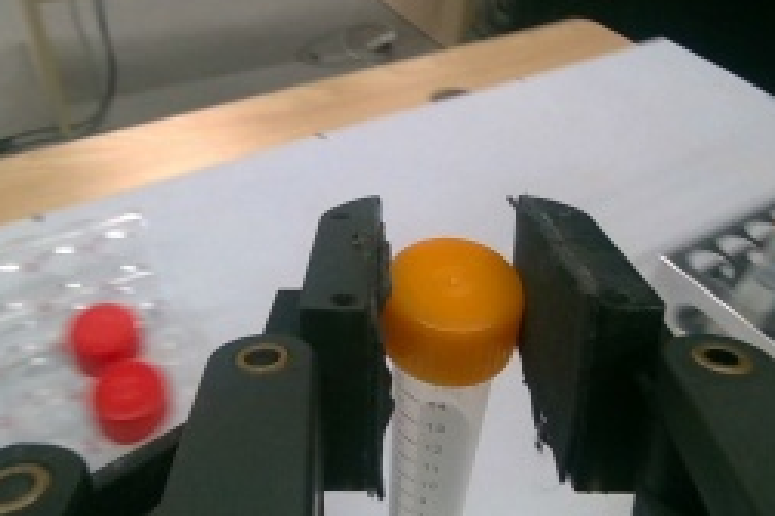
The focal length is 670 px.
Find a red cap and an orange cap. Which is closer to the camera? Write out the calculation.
Red cap: pixel (131, 400), depth: about 17.7 cm
Orange cap: pixel (455, 307), depth: about 9.9 cm
Compare the depths: 9.9 < 17.7
Closer: orange cap
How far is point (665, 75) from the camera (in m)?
0.611
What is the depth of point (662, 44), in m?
0.661
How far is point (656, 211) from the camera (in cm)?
46.2
